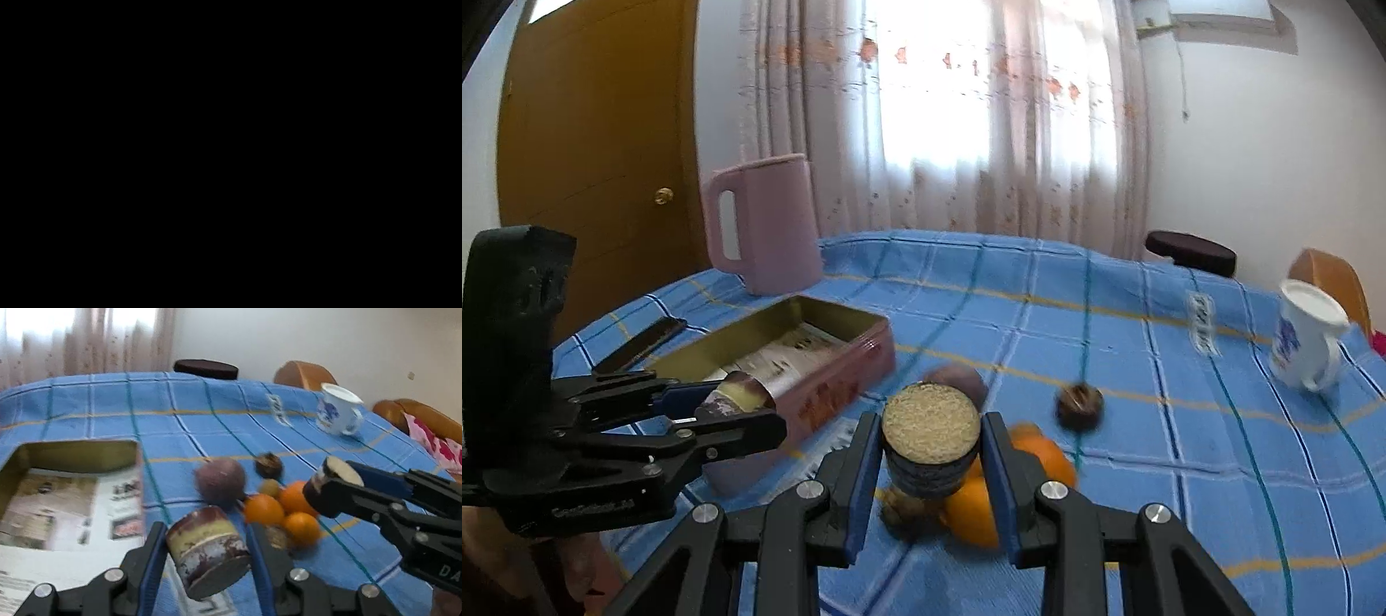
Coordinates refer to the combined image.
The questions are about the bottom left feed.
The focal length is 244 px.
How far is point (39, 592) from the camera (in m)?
0.060
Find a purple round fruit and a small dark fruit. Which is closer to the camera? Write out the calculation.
Purple round fruit: at (219, 478), depth ~ 22.6 cm
Small dark fruit: at (268, 466), depth ~ 30.4 cm
Comparison: 22.6 < 30.4
Closer: purple round fruit
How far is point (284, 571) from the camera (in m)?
0.080
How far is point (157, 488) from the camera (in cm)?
26.0
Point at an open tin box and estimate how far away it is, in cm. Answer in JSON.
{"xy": [73, 448], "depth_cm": 23.8}
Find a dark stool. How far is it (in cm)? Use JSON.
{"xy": [206, 368], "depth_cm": 204.0}
